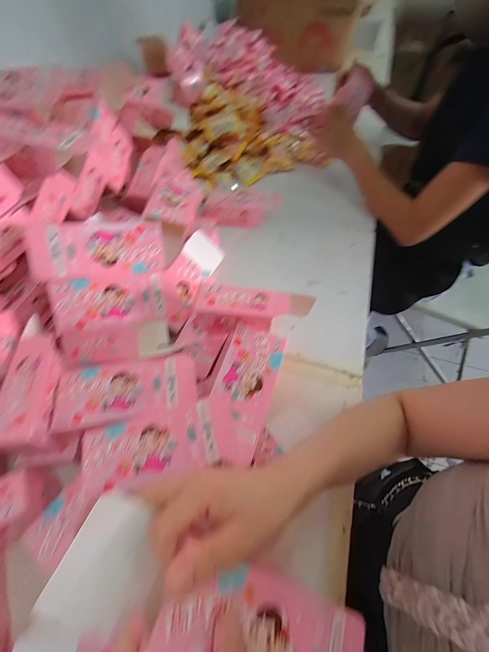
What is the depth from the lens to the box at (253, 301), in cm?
38.1
